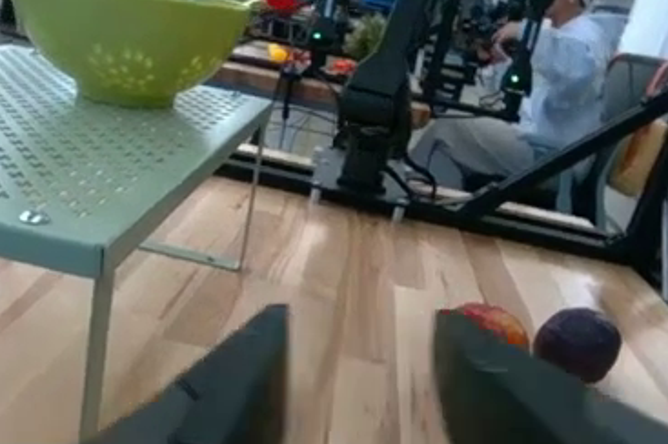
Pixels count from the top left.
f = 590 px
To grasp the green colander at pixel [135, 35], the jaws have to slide left.
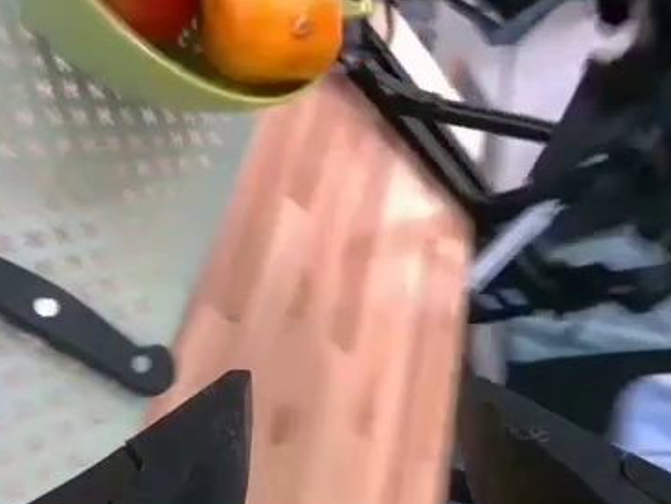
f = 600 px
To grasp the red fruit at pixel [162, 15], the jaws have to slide left.
